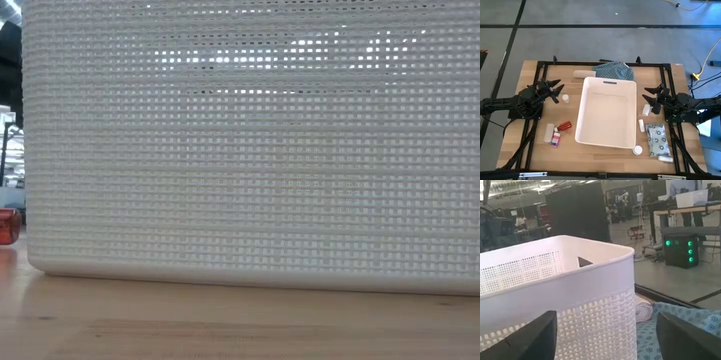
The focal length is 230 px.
Align with the blue-green patterned cloth at (714, 352): left or right? -> right
